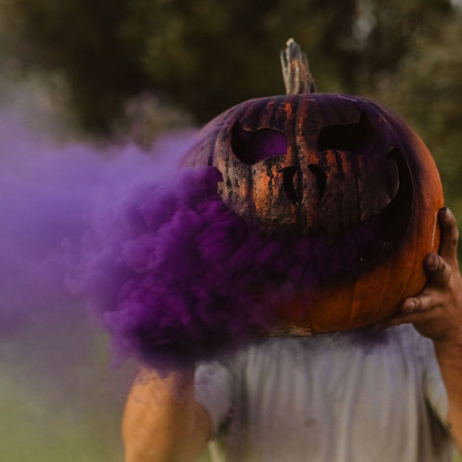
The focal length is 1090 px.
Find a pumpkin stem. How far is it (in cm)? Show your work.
Location: (295, 69)
Edges: (288, 39), (302, 92)
Span in the image = √((302 - 288)² + (92 - 39)²) = 55 px
Physical span ≈ 8.5 cm
Distance = focal length × physical span / span in the image = 1090 × 8.5 / 55 = 168.5 cm
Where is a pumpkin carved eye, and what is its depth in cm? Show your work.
Location: (346, 136)
Edges: (318, 141), (372, 130)
Span in the image = √((372 - 318)² + (141 - 130)²) = 55 px
Physical span ≈ 7.5 cm
Distance = focal length × physical span / span in the image = 1090 × 7.5 / 55 = 148.6 cm
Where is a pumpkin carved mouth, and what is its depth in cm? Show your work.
Location: (323, 182)
Edges: (229, 163), (412, 199)
Span in the image = √((412 - 229)² + (199 - 163)²) = 187 px
Physical span ≈ 24.2 cm
Distance = focal length × physical span / span in the image = 1090 × 24.2 / 187 = 141.1 cm
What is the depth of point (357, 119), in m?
1.47
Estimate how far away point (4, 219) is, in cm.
143.0
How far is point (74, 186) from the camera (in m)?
1.45
